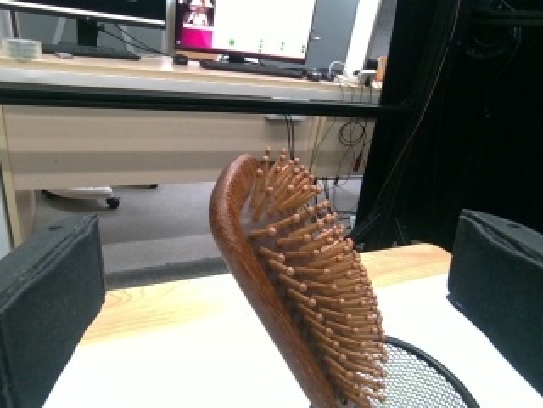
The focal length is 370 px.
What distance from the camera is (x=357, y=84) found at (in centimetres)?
160.7

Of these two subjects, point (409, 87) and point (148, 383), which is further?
point (409, 87)

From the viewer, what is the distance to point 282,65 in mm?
1701

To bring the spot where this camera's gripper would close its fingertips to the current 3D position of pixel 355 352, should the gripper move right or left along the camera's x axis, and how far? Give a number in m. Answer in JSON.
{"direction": "right", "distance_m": 0.034}

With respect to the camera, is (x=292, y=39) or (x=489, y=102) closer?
(x=489, y=102)

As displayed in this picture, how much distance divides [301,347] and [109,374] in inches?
8.62

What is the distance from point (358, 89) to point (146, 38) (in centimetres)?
96.4

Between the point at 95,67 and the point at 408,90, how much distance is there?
104.8 centimetres

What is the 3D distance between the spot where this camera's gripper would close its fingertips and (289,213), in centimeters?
2.9

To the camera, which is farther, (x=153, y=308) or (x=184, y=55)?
(x=184, y=55)

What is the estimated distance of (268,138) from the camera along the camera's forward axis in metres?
1.504

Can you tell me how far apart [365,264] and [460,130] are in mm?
1041

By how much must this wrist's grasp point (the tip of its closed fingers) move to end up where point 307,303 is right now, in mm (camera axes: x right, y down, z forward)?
(14, 29, 22)

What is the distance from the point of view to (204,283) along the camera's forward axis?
44.1 centimetres

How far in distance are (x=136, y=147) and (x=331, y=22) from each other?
11.594 feet

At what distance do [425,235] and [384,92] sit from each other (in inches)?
24.09

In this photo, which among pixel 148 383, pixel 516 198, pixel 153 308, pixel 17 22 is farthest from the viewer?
pixel 17 22

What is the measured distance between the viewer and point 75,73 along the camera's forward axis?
3.497ft

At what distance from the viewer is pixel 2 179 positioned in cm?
110.6

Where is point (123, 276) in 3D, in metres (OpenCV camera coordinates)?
(-0.563, 0.273, 1.349)

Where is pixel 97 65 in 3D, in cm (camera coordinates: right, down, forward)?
(-55.1, -43.8, 111.6)

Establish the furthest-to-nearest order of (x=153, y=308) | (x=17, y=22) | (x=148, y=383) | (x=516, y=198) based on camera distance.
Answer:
(x=17, y=22), (x=516, y=198), (x=153, y=308), (x=148, y=383)

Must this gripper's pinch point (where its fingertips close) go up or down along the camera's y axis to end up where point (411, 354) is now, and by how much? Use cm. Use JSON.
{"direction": "down", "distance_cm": 8.5}

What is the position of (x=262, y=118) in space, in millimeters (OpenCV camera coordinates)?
(-39, -335, 1445)

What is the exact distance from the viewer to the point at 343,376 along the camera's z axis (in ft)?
0.482

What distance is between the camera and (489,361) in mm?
380

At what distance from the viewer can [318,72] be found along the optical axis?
5.240 ft
